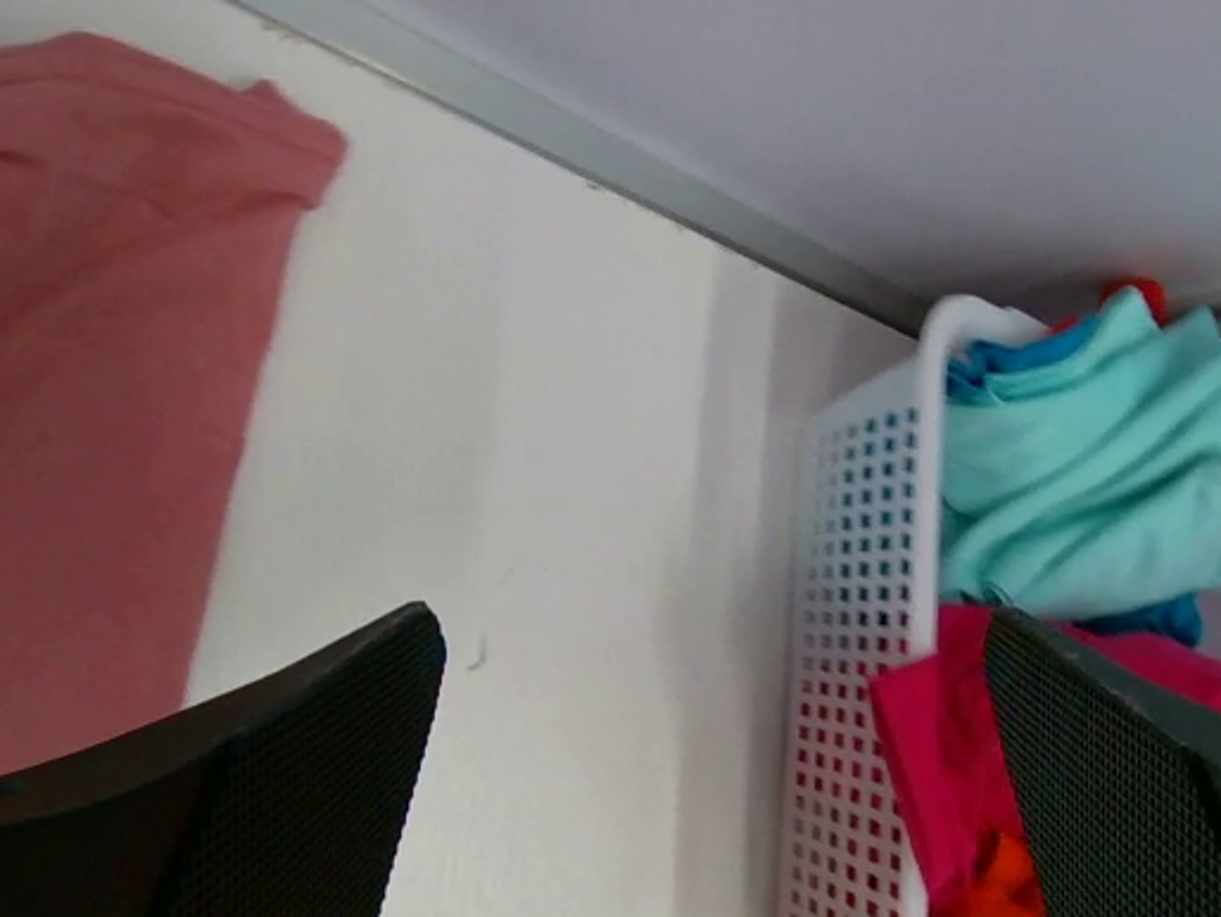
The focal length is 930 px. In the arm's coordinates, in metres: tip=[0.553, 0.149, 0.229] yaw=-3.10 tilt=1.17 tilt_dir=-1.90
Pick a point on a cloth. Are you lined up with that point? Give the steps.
Cloth: at (136, 193)
Going straight down, the gripper lands at: (302, 634)
Error right in the image ≈ -0.063 m
Error up in the image ≈ 0.123 m
Image right, in the arm's axes = (cos(yaw), sin(yaw)) = (cos(-3.10), sin(-3.10)) = (-0.999, -0.042)
Image up, in the arm's axes = (-sin(yaw), cos(yaw)) = (0.042, -0.999)
Move = error right * image right + error up * image up = -0.063 * (-0.999, -0.042) + 0.123 * (0.042, -0.999) = (0.068, -0.120) m
Target = tip + move = (0.553, 0.149) + (0.068, -0.120) = (0.621, 0.029) m
Length of the move = sqrt(0.068^2 + (-0.120)^2) = 0.138 m
Lined up (within 0.02 m)? 0.138 >= 0.02, so no
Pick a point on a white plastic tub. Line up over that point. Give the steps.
White plastic tub: at (870, 478)
Going straight down, the gripper lands at: (302, 634)
Error right in the image ≈ 0.209 m
Error up in the image ≈ 0.070 m
Image right, in the arm's axes = (cos(yaw), sin(yaw)) = (cos(-3.10), sin(-3.10)) = (-0.999, -0.042)
Image up, in the arm's axes = (-sin(yaw), cos(yaw)) = (0.042, -0.999)
Move = error right * image right + error up * image up = 0.209 * (-0.999, -0.042) + 0.070 * (0.042, -0.999) = (-0.206, -0.079) m
Target = tip + move = (0.553, 0.149) + (-0.206, -0.079) = (0.347, 0.070) m
Length of the move = sqrt((-0.206)^2 + (-0.079)^2) = 0.221 m
Lined up to begin with (within 0.02 m)? 0.221 >= 0.02, so no
